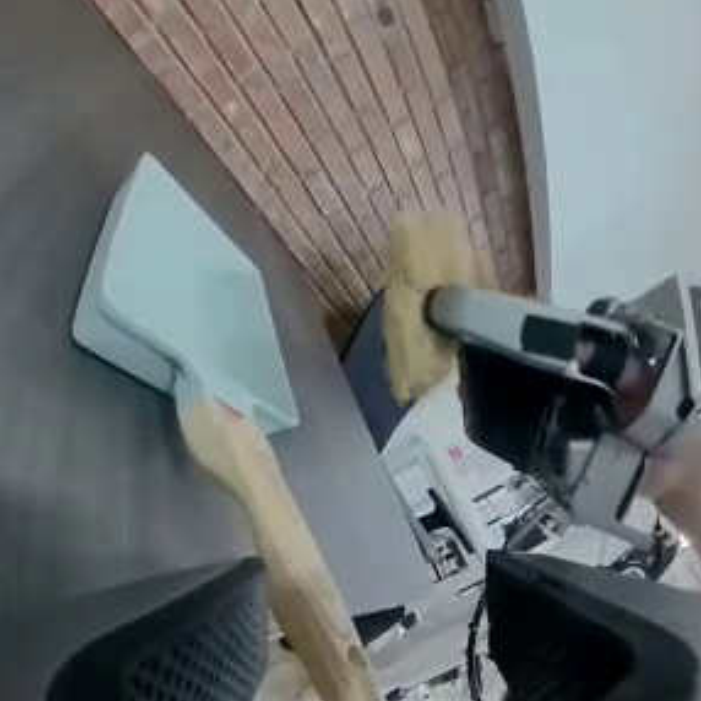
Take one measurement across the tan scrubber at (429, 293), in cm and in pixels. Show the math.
Physical span ≈ 9.6 cm
Edge pixels: (421, 395), (436, 214)
Span in pixels = √((436 - 421)² + (395 - 214)²) = 182 px
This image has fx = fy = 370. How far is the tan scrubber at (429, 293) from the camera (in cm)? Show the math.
Depth = focal length · physical span / span in pixels = 370 · 9.6 / 182 = 19.5 cm
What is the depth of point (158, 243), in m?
0.27
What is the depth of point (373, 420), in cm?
112.3
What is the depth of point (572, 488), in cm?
16.9
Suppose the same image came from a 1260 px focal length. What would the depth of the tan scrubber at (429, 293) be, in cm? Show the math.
Depth = focal length · physical span / span in pixels = 1260 · 9.6 / 182 = 66.5 cm
